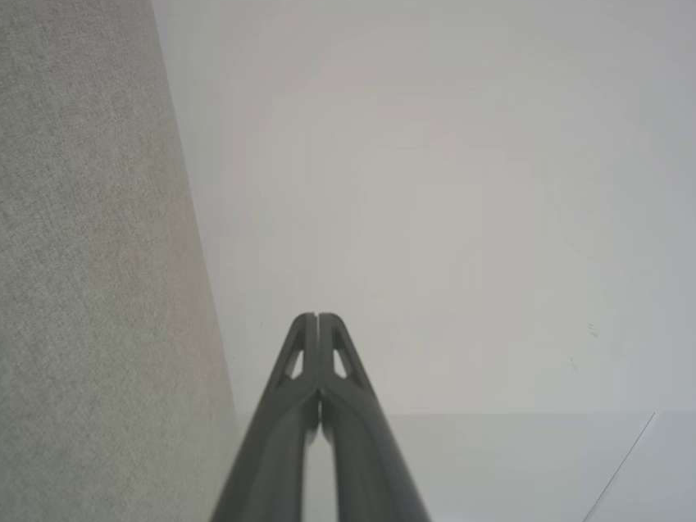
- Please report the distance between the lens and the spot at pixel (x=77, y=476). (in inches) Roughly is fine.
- Depth: 8 in.
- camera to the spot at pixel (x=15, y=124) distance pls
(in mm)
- Roughly 157 mm.
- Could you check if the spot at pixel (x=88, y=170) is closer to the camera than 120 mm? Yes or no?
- No.
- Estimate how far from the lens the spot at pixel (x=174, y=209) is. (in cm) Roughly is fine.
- Estimated at 31 cm.
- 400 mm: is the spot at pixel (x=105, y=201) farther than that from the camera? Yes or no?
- No.
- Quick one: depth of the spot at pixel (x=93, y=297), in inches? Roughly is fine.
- Its depth is about 8 in.
